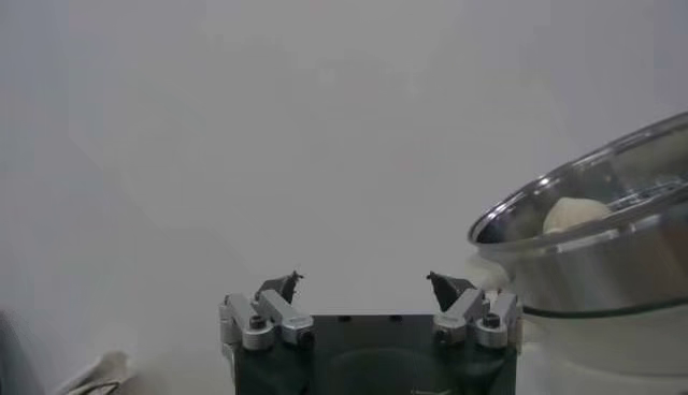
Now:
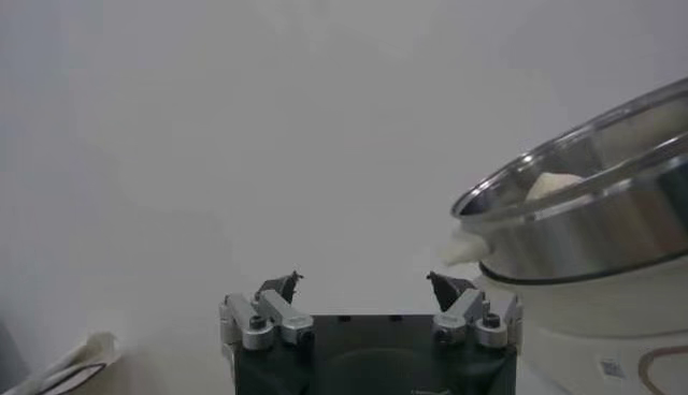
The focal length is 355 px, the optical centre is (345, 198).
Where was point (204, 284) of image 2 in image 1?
[217, 303]
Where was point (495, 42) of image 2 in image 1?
[509, 63]
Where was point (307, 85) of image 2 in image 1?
[322, 106]
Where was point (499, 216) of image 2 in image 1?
[520, 246]
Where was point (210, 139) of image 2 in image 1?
[224, 158]
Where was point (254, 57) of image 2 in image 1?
[269, 78]
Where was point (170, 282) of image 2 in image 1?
[183, 301]
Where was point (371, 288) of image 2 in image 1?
[384, 308]
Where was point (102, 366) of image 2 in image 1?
[116, 385]
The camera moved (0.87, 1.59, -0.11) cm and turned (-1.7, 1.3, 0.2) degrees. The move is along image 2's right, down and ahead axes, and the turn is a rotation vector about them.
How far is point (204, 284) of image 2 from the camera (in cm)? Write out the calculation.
In image 1: (217, 303)
Lens distortion: small
Corrected for the turn = (217, 303) rotated by (1.7, -1.3, -0.2) degrees = (209, 293)
Disparity in y = 293 - 284 = 9 px, too small to triangulate
Depth: about 62.0 cm
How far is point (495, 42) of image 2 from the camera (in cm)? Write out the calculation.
In image 1: (509, 63)
Lens distortion: small
Corrected for the turn = (509, 63) rotated by (1.7, -1.3, -0.2) degrees = (501, 52)
Disparity in y = 52 - 42 = 10 px
Pixels from centre = 52 - 198 = -146 px
Depth = (focal length * move down - pixels from centre * move ahead) / disparity = (355 * 1.59 - (-146) * (-0.11)) / 10 = (564.45 - 16.06) / 10 = 548.39 / 10 = 54.8 cm
